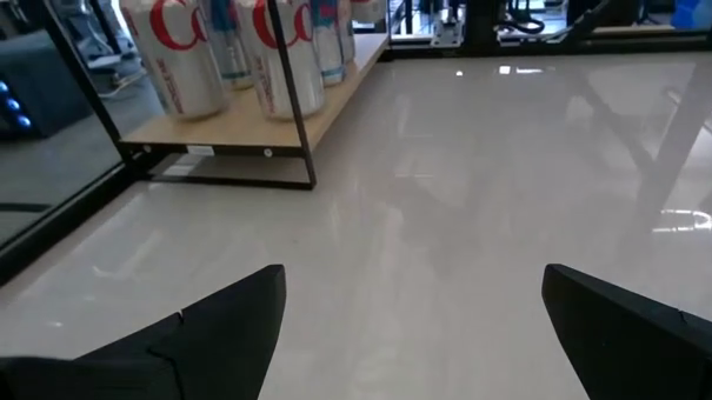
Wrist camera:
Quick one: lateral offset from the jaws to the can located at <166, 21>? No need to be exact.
left: 200mm

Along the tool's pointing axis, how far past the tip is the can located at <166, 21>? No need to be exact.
273mm

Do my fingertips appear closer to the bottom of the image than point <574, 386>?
no

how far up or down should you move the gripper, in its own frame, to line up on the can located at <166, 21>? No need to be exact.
up: 103mm

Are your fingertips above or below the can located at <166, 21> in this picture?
below

